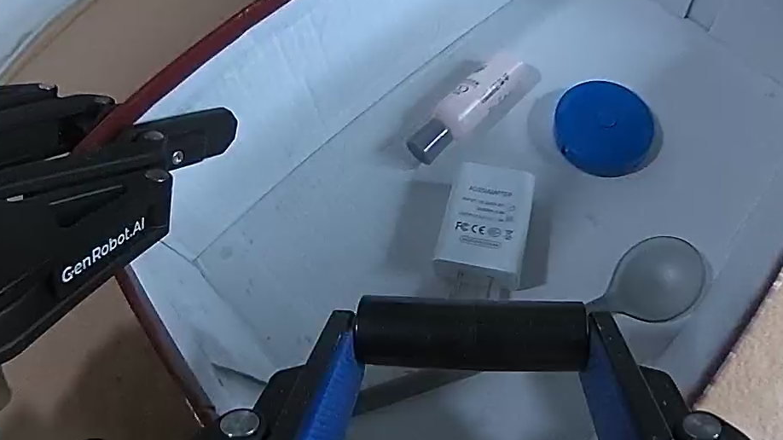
Q: Tracing a straight line with your finger from the black cylinder at (471, 335) toward the blue round lid, do you move right or left?
A: Right.
Q: Counting sideways only, which of the pink tube or the blue round lid sits farther from the left side of the frame?
A: The blue round lid.
Q: If a grayscale depth render shows close things white and distant things black, which would be blacker, the black cylinder at (471, 335) or the pink tube?
A: The pink tube.
